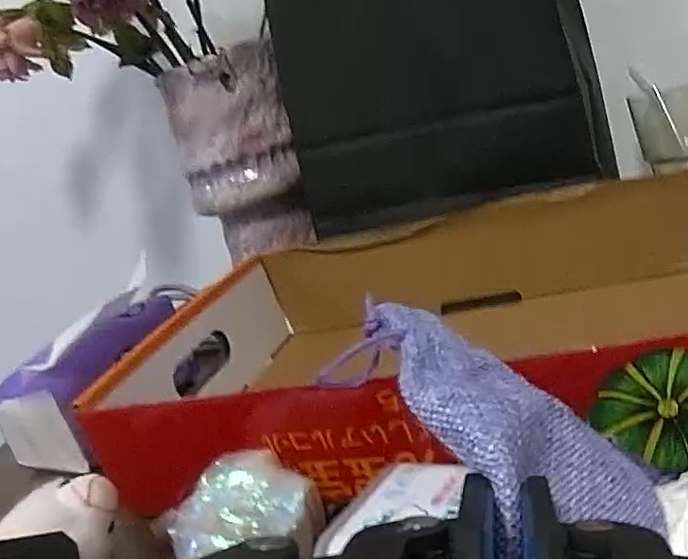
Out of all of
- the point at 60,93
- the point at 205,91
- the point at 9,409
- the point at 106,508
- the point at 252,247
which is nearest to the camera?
the point at 106,508

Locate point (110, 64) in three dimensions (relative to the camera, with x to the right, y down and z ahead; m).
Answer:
(-0.306, -0.270, 0.833)

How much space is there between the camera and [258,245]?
678 millimetres

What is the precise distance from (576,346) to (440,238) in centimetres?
13.2

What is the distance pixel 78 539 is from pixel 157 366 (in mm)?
162

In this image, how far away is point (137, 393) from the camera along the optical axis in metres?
0.39

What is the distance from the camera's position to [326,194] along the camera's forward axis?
1.998 ft

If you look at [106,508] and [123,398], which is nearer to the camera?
[106,508]

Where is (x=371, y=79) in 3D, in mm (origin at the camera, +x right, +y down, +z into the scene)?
(18, -162, 558)

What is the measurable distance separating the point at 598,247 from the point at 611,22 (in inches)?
9.55

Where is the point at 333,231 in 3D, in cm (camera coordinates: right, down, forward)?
(-1.0, -4.1, 61.7)

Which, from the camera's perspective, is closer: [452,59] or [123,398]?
[123,398]

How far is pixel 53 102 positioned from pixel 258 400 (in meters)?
0.79

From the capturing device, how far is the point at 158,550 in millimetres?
329

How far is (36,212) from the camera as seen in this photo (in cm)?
101.2

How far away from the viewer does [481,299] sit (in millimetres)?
483

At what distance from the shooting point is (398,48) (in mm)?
538

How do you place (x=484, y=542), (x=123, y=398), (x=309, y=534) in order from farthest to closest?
(x=123, y=398) → (x=309, y=534) → (x=484, y=542)

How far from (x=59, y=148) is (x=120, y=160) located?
129mm

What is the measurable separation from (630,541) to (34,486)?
0.47 m

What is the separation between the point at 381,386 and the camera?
0.867 feet

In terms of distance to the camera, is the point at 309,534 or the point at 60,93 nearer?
the point at 309,534

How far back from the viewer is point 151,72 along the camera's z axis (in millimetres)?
659
